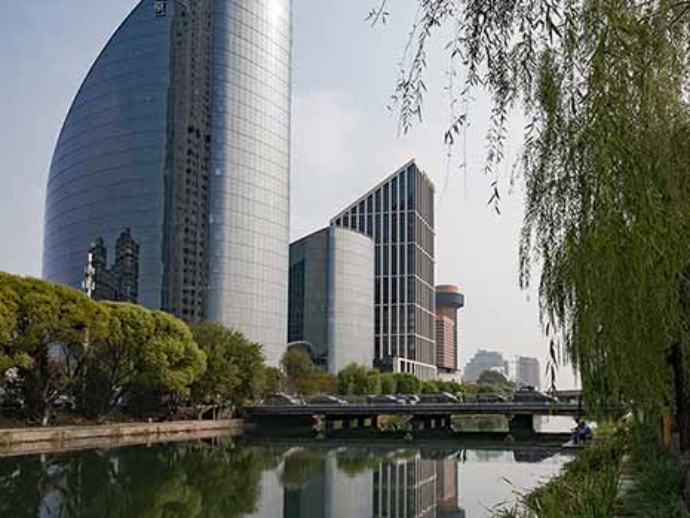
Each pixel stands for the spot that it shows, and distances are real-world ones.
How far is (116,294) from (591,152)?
83025 mm

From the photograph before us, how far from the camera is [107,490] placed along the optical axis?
2244 cm

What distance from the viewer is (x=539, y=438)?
46011mm

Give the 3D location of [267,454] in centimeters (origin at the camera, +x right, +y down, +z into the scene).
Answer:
(-365, 947, 3706)

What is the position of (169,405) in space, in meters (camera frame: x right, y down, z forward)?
(-11.73, 10.01, 53.11)

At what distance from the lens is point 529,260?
704 cm

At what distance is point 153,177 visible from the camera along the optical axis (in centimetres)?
8304

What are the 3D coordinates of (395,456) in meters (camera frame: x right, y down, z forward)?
(2.40, 9.31, 35.47)

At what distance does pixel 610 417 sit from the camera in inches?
425

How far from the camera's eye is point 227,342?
56035 mm

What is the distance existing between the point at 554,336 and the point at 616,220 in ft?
10.9

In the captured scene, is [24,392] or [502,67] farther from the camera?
[24,392]

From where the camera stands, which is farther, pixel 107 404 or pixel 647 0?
pixel 107 404

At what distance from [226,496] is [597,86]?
19.3 meters

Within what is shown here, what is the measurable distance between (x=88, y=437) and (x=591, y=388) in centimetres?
3687

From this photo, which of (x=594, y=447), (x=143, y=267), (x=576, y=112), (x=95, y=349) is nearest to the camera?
(x=576, y=112)

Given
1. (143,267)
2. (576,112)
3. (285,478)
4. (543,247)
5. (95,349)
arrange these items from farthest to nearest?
1. (143,267)
2. (95,349)
3. (285,478)
4. (543,247)
5. (576,112)

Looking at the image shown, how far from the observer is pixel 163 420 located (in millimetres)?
52636

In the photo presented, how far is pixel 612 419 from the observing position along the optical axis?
11.2 metres

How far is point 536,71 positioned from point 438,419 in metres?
64.6

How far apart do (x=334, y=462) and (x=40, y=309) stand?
53.1ft

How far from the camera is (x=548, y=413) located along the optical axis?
4609 cm
